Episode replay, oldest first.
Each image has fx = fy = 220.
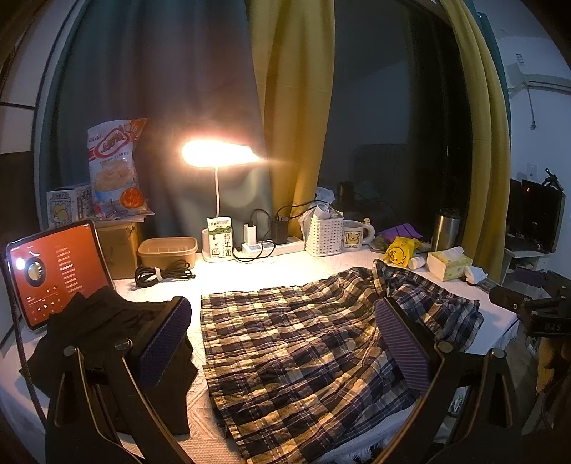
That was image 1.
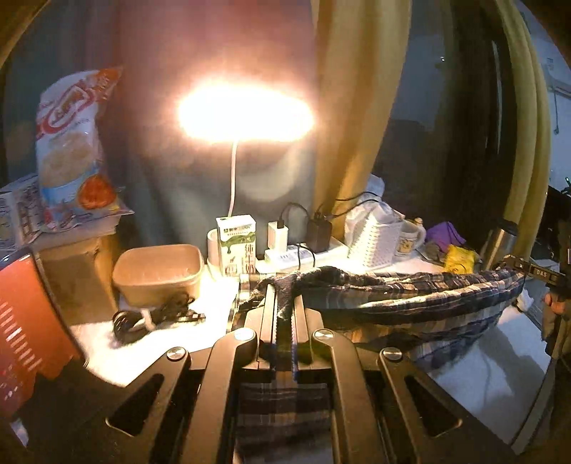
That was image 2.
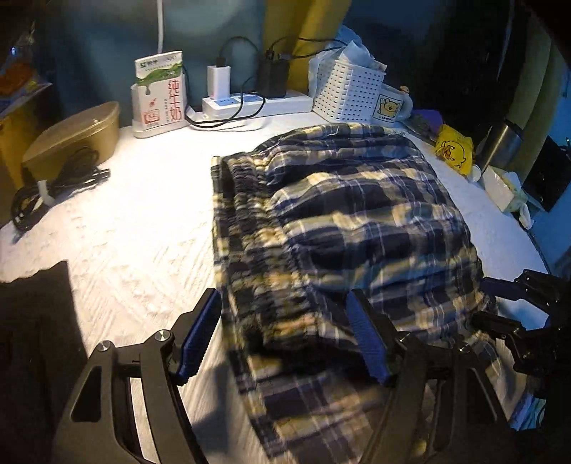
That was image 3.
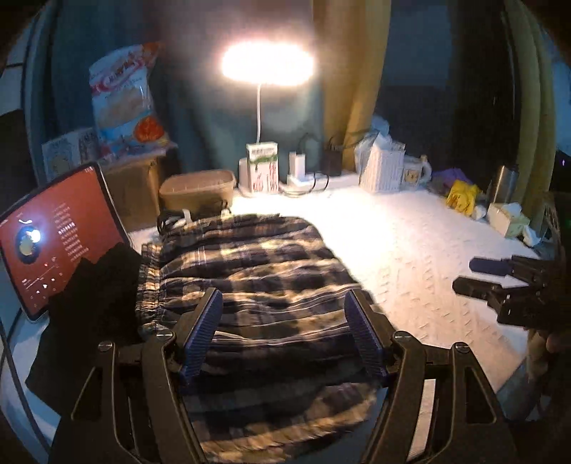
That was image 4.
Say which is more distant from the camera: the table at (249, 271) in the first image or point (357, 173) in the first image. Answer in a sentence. Point (357, 173) in the first image is the more distant one.
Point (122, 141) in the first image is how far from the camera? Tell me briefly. 43.6 centimeters or so.
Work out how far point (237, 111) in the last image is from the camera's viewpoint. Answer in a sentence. It's 42.2 centimeters away.
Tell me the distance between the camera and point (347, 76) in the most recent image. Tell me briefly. About 40.8 centimeters from the camera.
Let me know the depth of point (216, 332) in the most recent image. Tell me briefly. Depth: 15.1 centimeters.
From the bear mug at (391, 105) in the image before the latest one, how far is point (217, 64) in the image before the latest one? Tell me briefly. Just about 32.2 centimeters.
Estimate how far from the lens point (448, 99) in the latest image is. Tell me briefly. 57.9 centimeters.
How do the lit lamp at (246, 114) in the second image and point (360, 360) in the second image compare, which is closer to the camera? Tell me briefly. Point (360, 360) in the second image.
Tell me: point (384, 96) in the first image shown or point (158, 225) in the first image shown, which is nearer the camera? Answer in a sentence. The nearer one is point (158, 225) in the first image shown.
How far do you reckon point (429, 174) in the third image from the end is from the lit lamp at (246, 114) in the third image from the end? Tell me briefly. Approximately 79.3 centimeters.
